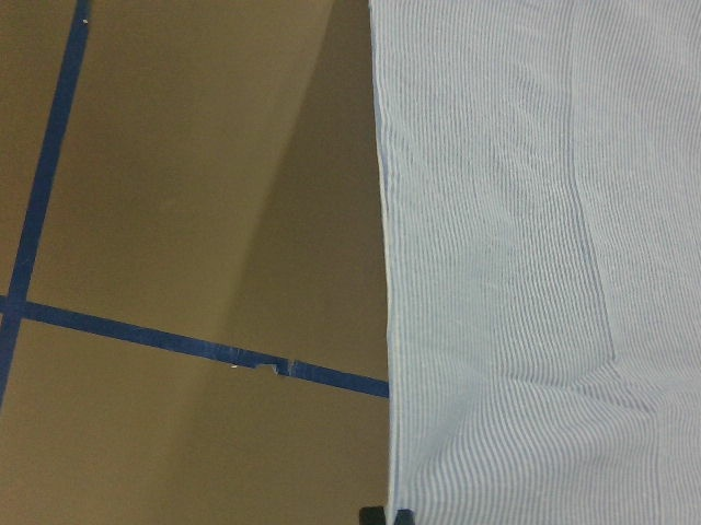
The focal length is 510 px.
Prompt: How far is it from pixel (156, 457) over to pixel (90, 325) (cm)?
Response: 8.1 cm.

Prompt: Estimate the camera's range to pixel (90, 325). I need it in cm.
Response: 26.9 cm.

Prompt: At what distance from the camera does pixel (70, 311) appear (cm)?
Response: 26.7 cm.

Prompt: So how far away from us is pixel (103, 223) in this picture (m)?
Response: 0.281 m.

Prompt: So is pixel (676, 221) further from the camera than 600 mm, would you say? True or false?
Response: False.

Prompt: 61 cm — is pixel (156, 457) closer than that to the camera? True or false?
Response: True.

